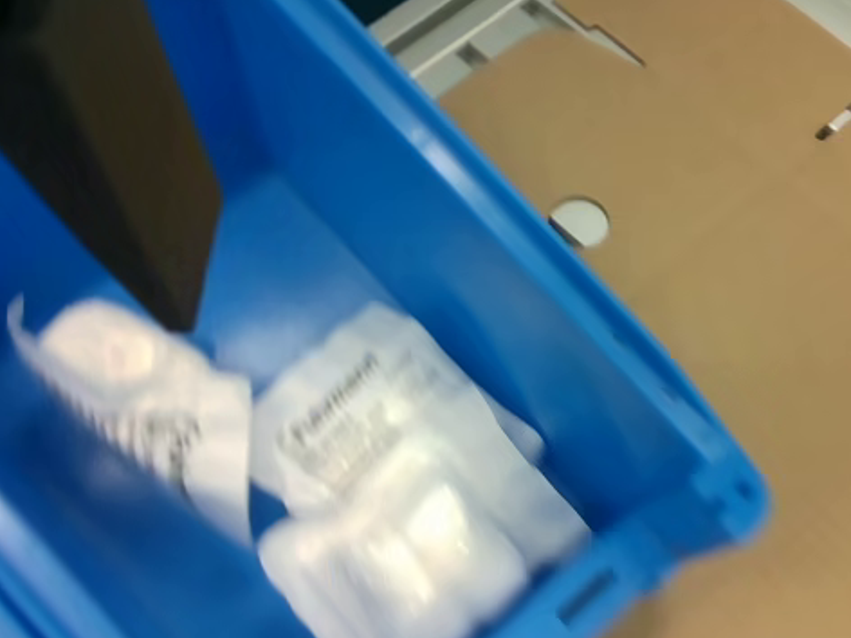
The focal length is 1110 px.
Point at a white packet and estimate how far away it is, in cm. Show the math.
Position in the image: (132, 379)
Edge pixels: (113, 443), (190, 346)
Span in the image = √((190 − 113)² + (443 − 346)²) = 124 px
Real span ≈ 3.9 cm
Distance = focal length × real span ÷ span in the image = 1110 × 3.9 ÷ 124 = 34.9 cm
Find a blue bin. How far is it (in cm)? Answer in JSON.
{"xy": [329, 132], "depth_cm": 33.6}
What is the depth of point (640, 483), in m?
0.325
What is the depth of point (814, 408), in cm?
41.5
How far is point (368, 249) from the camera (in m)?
0.388
